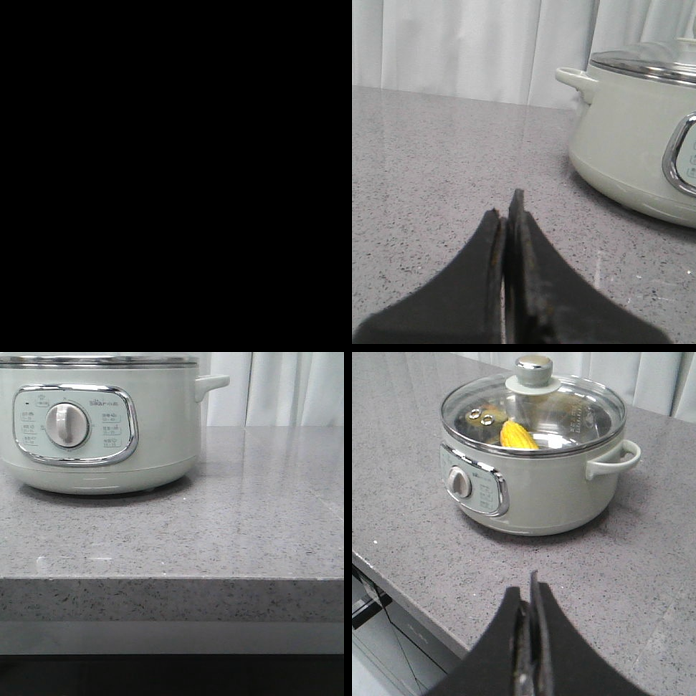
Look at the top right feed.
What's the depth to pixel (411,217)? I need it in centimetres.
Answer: about 29.6 centimetres
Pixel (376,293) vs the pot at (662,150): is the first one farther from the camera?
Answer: no
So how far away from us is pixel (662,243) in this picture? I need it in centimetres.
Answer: about 31.1 centimetres
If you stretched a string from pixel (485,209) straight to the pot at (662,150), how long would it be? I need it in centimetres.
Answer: about 16.3 centimetres
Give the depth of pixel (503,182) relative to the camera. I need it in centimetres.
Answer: about 38.5 centimetres
